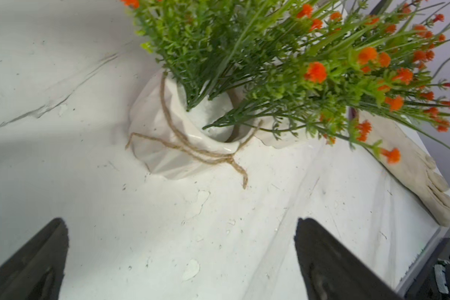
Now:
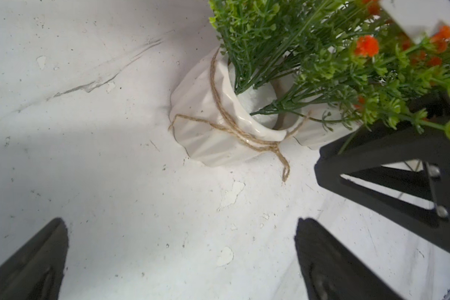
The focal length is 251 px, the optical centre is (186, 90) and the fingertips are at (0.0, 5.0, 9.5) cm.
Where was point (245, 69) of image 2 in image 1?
[192, 86]
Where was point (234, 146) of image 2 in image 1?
[190, 161]
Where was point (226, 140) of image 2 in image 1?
[180, 156]
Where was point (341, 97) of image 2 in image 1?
[285, 110]
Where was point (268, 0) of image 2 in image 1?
[201, 23]
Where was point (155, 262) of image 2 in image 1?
[116, 287]
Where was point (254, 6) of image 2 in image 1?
[186, 31]
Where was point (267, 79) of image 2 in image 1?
[221, 90]
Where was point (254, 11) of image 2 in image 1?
[185, 35]
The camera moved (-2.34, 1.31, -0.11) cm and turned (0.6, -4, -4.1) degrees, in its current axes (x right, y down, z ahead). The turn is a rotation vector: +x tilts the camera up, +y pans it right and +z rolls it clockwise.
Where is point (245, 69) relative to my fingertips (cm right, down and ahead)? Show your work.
Same point in image 1: (192, 86)
Lens distortion: small
With the camera's turn undone = (192, 86) rotated by (-0.6, 4, 4.1) degrees = (210, 90)
Shift in x = 210 - 245 = -35 px
Pixels from centre = 210 - 186 = 24 px
Depth = (focal length * move right - pixels from centre * move ahead) / shift = (251 * (-2.34) - 24 * (-0.11)) / (-35) = (-587.34 - (-2.64)) / (-35) = -584.7 / (-35) = 16.7 cm
Right of the camera = (x - centre x) * depth / focal length = (245 - 186) * 16.7 / 251 = 3.9 cm
Down from the camera = (y - centre y) * depth / focal length = (69 - 90) * 16.7 / 251 = -1.4 cm
Offset = (right, down, depth) - fingertips = (3.9, -1.4, 16.7) - (0.0, 5.0, 9.5) = (3.9, -6.4, 7.2) cm
Between the fingers? no
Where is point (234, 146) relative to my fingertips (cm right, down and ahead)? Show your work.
Same point in image 1: (190, 161)
Lens distortion: small
With the camera's turn undone = (190, 161) rotated by (-0.6, 4, 4.1) degrees = (202, 165)
Shift in x = 202 - 234 = -32 px
Pixels from centre = 202 - 186 = 16 px
Depth = (focal length * move right - pixels from centre * move ahead) / shift = (251 * (-2.34) - 16 * (-0.11)) / (-32) = (-587.34 - (-1.76)) / (-32) = -585.58 / (-32) = 18.3 cm
Right of the camera: about 3.5 cm
Down from the camera: about 3.8 cm
Offset = (right, down, depth) - fingertips = (3.5, 3.8, 18.3) - (0.0, 5.0, 9.5) = (3.5, -1.2, 8.8) cm
Between the fingers? no
